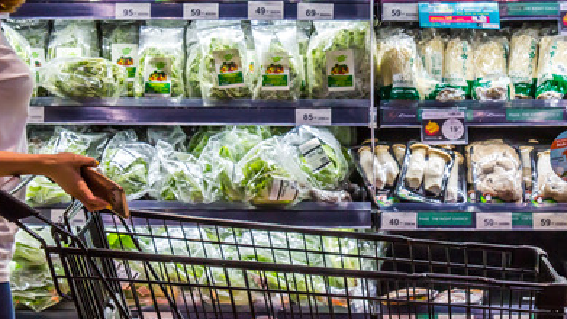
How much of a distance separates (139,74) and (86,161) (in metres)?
1.84

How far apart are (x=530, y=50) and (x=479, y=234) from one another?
27.4 inches

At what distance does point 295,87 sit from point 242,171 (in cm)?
34

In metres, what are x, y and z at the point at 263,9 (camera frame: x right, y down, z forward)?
(-0.06, -0.48, 2.98)

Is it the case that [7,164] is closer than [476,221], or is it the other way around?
[7,164]

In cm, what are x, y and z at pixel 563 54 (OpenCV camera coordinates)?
(98, -37, 339)

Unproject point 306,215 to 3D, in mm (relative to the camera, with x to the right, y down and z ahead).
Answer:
(72, 178, 3022)

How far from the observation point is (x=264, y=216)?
3.03 meters

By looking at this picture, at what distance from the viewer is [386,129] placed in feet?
12.2

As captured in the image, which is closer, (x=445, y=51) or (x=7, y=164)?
(x=7, y=164)

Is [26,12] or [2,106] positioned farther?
[26,12]

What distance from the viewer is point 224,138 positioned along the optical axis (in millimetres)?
3313

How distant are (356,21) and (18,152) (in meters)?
1.88

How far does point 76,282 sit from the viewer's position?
151cm

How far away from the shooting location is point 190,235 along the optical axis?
3.09 metres

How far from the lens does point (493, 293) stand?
3.02 meters

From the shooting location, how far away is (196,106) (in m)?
3.03

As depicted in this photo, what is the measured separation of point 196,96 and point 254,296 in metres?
0.72

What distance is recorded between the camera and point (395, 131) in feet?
12.1

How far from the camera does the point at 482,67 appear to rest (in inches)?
136

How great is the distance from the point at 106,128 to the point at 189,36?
485 mm
